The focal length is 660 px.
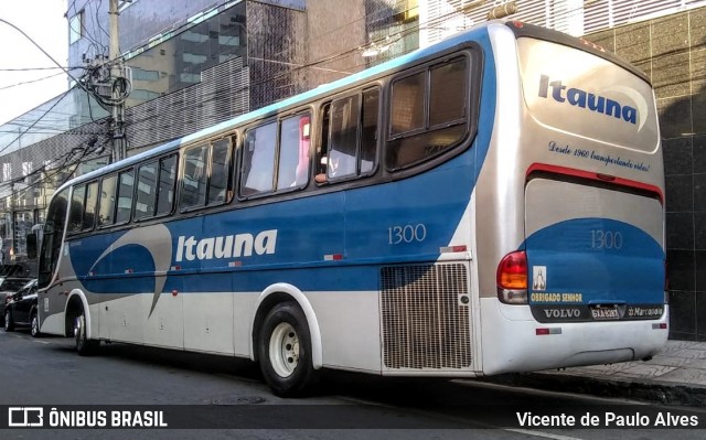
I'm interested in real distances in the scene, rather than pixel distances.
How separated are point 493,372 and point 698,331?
21.2 ft

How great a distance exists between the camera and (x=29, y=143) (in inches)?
1321

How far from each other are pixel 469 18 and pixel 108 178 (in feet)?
25.8

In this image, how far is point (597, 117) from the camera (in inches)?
242

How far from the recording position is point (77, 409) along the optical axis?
7039mm

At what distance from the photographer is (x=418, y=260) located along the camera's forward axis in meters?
5.95

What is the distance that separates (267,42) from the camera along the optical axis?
66.9 ft

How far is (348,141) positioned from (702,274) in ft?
21.7

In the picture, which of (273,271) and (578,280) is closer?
(578,280)

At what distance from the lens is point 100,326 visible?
11.8 metres

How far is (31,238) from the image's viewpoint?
47.6 ft

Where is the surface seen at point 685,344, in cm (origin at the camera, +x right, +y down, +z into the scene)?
(505, 189, 998)

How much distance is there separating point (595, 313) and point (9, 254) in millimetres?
37960

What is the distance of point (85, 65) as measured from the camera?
19906mm

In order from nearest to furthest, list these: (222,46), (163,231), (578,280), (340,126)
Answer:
(578,280), (340,126), (163,231), (222,46)

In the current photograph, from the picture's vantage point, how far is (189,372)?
10.1 metres

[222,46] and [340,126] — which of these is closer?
[340,126]

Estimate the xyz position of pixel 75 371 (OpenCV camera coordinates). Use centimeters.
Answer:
(-435, 237, 1030)

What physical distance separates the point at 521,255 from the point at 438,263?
2.41 feet

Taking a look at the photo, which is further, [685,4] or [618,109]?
[685,4]

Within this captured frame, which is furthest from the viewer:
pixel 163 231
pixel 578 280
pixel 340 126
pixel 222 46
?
pixel 222 46

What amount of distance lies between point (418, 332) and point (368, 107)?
236 centimetres

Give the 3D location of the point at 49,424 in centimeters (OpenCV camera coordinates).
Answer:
(-302, 203, 652)
